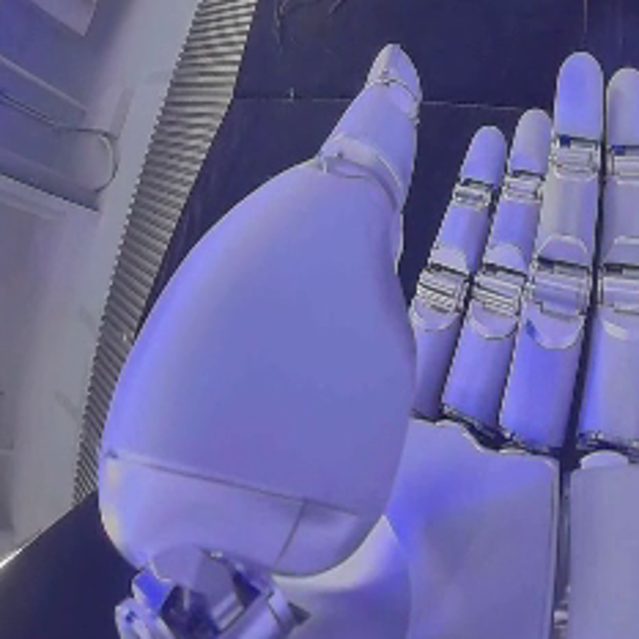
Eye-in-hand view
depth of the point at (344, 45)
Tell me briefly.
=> Looks like 89.4 centimetres.
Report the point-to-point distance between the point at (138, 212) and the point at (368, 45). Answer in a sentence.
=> It's about 106.3 centimetres.
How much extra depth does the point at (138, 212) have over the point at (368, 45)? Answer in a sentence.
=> It's 56.4 centimetres farther away.
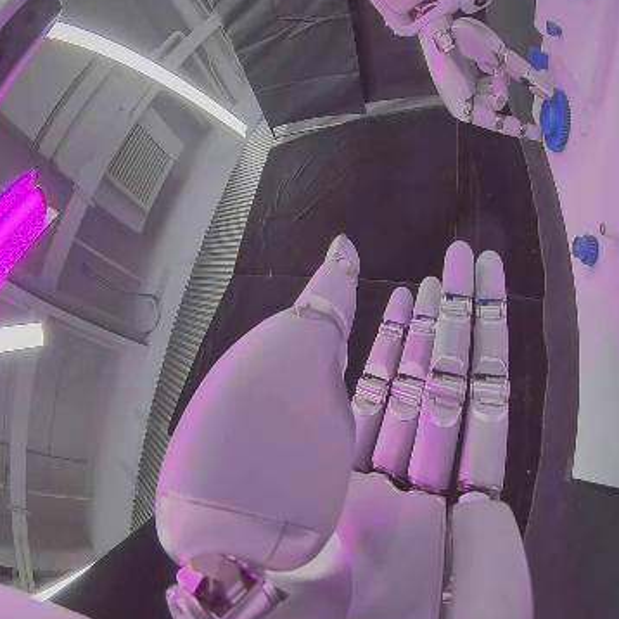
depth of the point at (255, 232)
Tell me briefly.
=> Looks like 125.4 centimetres.
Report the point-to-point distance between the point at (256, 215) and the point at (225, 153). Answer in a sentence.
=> It's about 111.5 centimetres.
